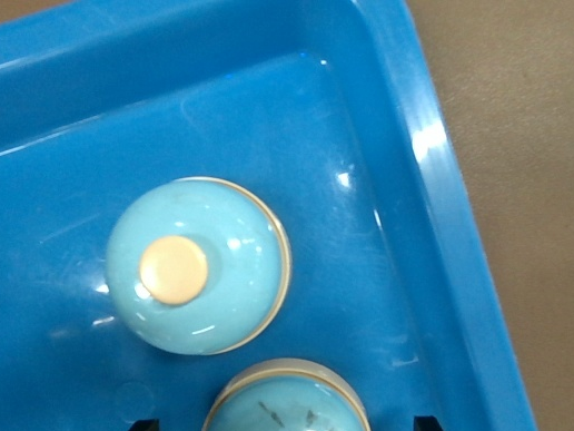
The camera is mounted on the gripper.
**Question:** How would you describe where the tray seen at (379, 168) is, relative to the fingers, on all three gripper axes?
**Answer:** Using the gripper's own axes, the move from the fingertips to the tray seen at (379, 168) is 0.035 metres right, 0.097 metres up and 0.005 metres forward.

